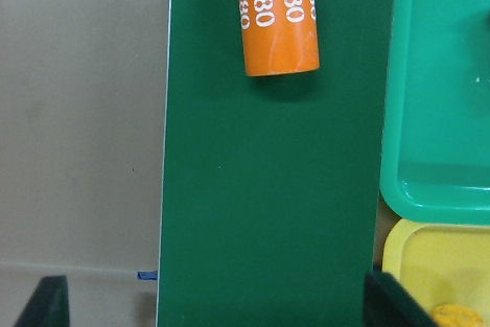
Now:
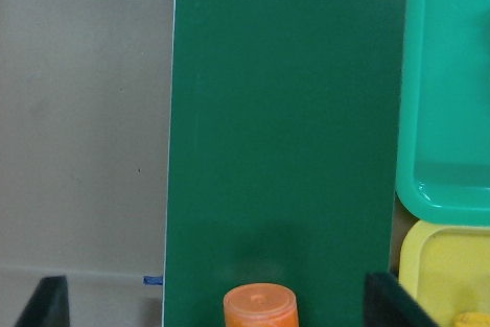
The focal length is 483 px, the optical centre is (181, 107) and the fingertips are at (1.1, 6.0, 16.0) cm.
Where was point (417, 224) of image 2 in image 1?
[400, 222]
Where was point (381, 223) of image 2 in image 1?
[366, 223]
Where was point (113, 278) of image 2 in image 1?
[108, 273]
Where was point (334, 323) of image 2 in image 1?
[322, 318]
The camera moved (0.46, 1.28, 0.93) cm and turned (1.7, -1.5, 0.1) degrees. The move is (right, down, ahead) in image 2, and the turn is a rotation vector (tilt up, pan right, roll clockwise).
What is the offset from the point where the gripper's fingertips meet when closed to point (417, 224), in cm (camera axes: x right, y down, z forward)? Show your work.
Match in image 1: (400, 222)
Lens distortion: small
Corrected for the turn = (400, 222) rotated by (-1.7, 1.5, -0.1) degrees = (417, 238)
Disparity in y = 238 - 224 = 14 px
Pixels from centre = 238 - 107 = 131 px
Depth = (focal length * move down - pixels from centre * move ahead) / disparity = (483 * 1.28 - 131 * 0.93) / 14 = (618.24 - 121.83) / 14 = 496.41 / 14 = 35.5 cm
Right of the camera = (x - centre x) * depth / focal length = (417 - 181) * 35.5 / 483 = 17.3 cm
Down from the camera = (y - centre y) * depth / focal length = (224 - 107) * 35.5 / 483 = 8.6 cm
Offset = (right, down, depth) - fingertips = (17.3, 8.6, 35.5) - (1.1, 6.0, 16.0) = (16.2, 2.6, 19.5) cm
Would closing now pinch that exact spot? no
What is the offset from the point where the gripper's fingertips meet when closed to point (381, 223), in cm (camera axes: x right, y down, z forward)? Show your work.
Match in image 1: (366, 223)
Lens distortion: small
Corrected for the turn = (366, 223) rotated by (-1.7, 1.5, -0.1) degrees = (382, 239)
Disparity in y = 239 - 223 = 16 px
Pixels from centre = 239 - 107 = 132 px
Depth = (focal length * move down - pixels from centre * move ahead) / disparity = (483 * 1.28 - 132 * 0.93) / 16 = (618.24 - 122.76) / 16 = 495.48 / 16 = 31.0 cm
Right of the camera = (x - centre x) * depth / focal length = (381 - 181) * 31.0 / 483 = 12.8 cm
Down from the camera = (y - centre y) * depth / focal length = (223 - 107) * 31.0 / 483 = 7.4 cm
Offset = (right, down, depth) - fingertips = (12.8, 7.4, 31.0) - (1.1, 6.0, 16.0) = (11.7, 1.4, 15.0) cm
Would closing now pinch that exact spot? no
